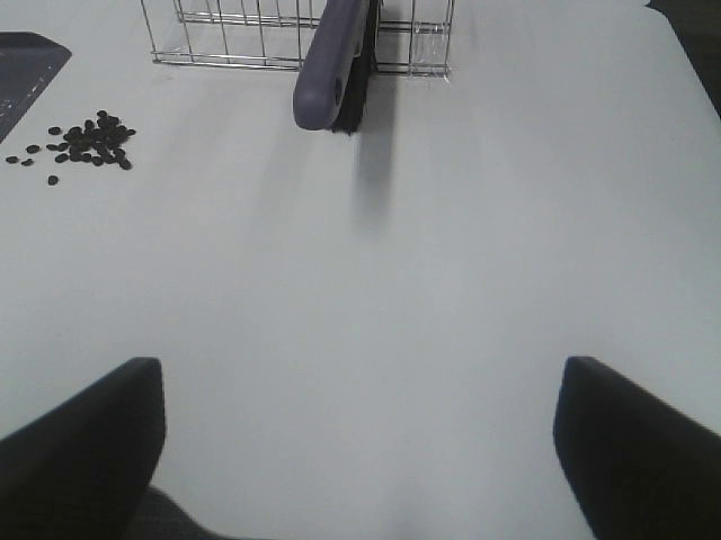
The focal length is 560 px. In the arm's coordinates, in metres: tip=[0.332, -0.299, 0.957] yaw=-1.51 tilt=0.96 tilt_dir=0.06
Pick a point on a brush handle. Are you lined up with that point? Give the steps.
Brush handle: at (321, 81)
Going straight down, the gripper lands: below the image
Gap right in the image ~ -0.019 m
Gap up in the image ~ 0.235 m
Image right, in the arm's axes = (cos(yaw), sin(yaw)) = (cos(-1.51), sin(-1.51)) = (0.061, -0.998)
Image up, in the arm's axes = (-sin(yaw), cos(yaw)) = (0.998, 0.061)
Move = gap right * image right + gap up * image up = -0.019 * (0.061, -0.998) + 0.235 * (0.998, 0.061) = (0.233, 0.033) m
Target = tip + move = (0.332, -0.299) + (0.233, 0.033) = (0.565, -0.266) m
Distance to move = sqrt(0.233**2 + 0.033**2) = 0.235 m
Lined up (within 0.02 m)? 0.235 >= 0.02, so no
